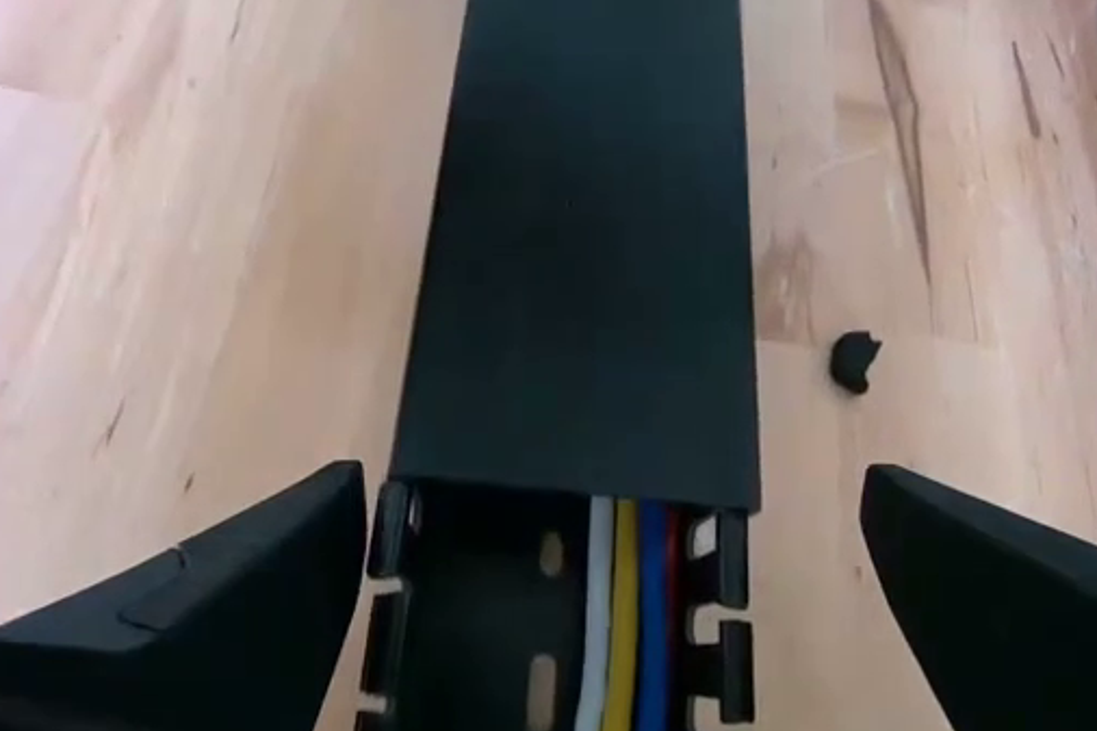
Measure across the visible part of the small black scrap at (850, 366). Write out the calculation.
True span ≈ 1.4 cm
Endpoints: (843, 389), (861, 331)
Span in pixels = √((861 − 843)² + (389 − 331)²) = 61 px
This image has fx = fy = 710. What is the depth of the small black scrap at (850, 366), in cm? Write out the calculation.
Distance = focal length × true span ÷ span in pixels = 710 × 1.4 ÷ 61 = 16.3 cm
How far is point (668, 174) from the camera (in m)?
0.11
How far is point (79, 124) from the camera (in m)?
0.16
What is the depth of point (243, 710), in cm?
7.0
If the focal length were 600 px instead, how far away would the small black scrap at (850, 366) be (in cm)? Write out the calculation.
Distance = focal length × true span ÷ span in pixels = 600 × 1.4 ÷ 61 = 13.8 cm
